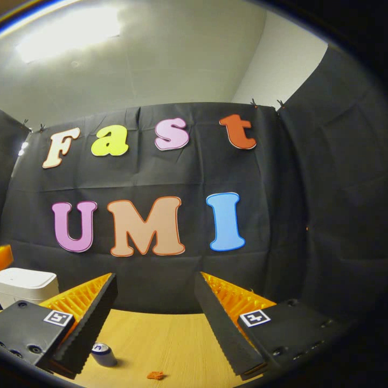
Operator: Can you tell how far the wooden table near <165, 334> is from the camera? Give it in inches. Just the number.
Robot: 18.5
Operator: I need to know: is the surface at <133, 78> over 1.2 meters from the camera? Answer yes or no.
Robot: Yes.
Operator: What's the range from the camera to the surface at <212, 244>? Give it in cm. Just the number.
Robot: 73.9
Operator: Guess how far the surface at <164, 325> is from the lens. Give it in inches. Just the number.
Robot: 21.4
